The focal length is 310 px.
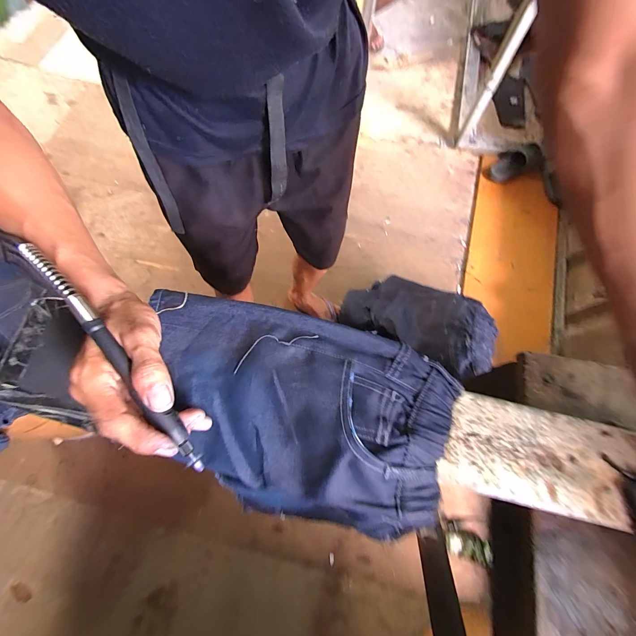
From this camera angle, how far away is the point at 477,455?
0.315m

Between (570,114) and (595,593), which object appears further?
(595,593)

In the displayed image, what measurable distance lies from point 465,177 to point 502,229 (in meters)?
0.349

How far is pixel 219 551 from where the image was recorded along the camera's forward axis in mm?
1053

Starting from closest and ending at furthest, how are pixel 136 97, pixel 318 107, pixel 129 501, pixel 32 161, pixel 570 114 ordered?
pixel 570 114 < pixel 32 161 < pixel 136 97 < pixel 318 107 < pixel 129 501

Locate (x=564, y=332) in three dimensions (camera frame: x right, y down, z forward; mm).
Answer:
(1021, 60, 1297)

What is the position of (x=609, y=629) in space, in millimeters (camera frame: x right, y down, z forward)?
(273, 292, 292)

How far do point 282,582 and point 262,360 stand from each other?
1054 millimetres

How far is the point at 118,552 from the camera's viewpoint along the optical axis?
3.412 feet

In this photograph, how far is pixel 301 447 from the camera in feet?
0.954

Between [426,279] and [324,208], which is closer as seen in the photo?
[324,208]

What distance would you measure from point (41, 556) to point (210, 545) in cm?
55.1

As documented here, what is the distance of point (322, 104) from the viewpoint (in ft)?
1.446

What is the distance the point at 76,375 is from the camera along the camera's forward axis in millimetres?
233

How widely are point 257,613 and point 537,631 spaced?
98.8 cm

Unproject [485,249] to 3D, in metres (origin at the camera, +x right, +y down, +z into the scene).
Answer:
(0.766, -0.313, 1.432)

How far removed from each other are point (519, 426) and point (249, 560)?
1076 millimetres

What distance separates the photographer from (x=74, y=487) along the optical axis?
44.96 inches

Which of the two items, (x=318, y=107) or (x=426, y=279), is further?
(x=426, y=279)

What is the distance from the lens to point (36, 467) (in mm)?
1128

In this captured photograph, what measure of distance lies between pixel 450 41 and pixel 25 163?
104.98 inches

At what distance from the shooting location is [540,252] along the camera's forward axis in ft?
4.641

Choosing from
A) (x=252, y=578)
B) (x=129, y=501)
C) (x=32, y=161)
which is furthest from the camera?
(x=129, y=501)
